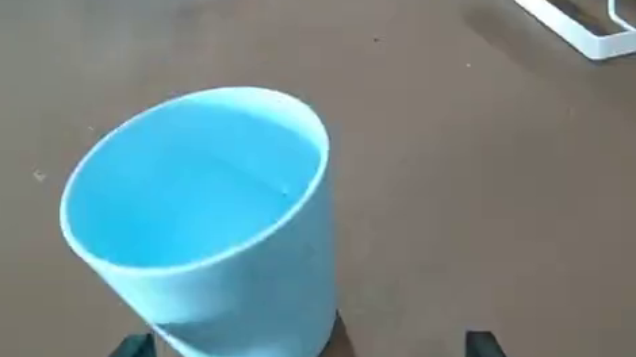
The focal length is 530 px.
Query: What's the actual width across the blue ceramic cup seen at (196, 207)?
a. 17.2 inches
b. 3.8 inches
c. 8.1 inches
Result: b.
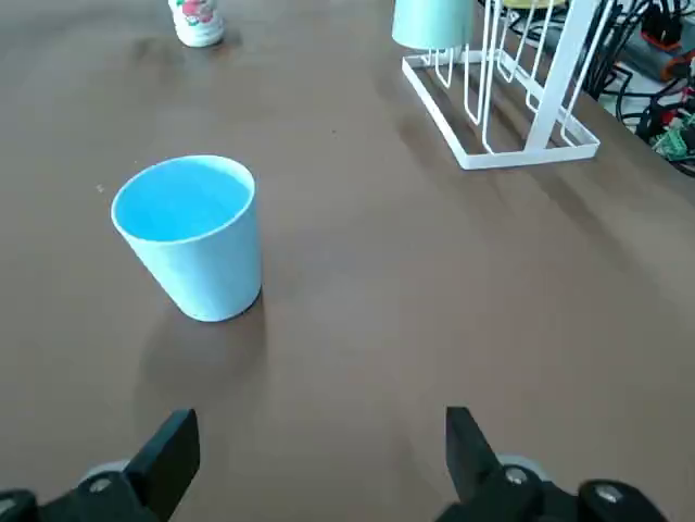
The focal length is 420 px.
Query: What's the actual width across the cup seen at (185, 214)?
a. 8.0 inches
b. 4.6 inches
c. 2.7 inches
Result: c.
